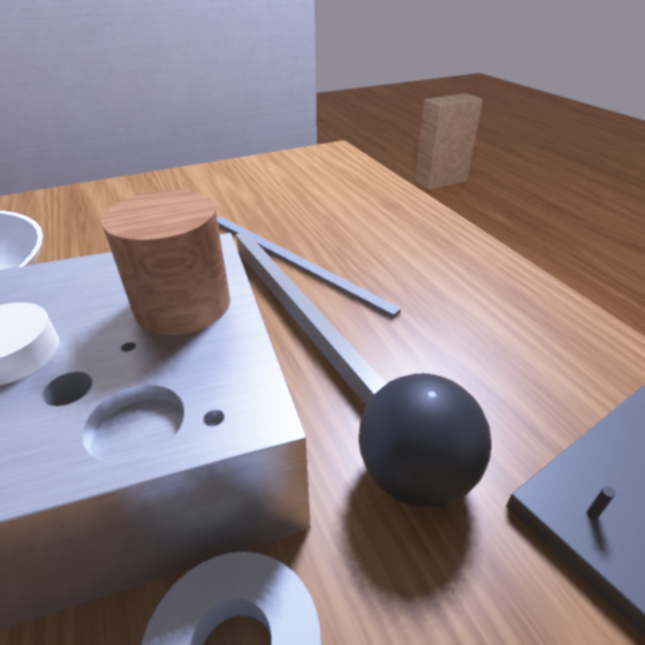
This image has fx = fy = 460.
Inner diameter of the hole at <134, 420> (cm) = 4
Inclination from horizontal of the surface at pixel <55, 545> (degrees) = 90
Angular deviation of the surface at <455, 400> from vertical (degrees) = 69
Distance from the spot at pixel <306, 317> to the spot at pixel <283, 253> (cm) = 11
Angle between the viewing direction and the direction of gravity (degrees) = 51
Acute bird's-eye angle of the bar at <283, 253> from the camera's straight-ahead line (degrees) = 46
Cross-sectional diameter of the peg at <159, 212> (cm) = 5
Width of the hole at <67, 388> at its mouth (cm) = 2
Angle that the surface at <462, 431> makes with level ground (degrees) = 37
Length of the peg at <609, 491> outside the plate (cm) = 2
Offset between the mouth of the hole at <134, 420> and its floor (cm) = 1
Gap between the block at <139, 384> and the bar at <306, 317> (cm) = 3
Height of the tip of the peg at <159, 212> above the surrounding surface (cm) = 6
